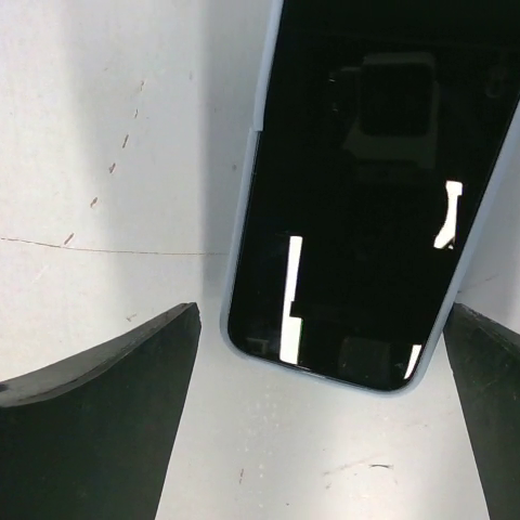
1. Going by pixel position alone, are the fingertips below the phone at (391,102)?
Yes.
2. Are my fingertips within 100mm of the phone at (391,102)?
Yes.
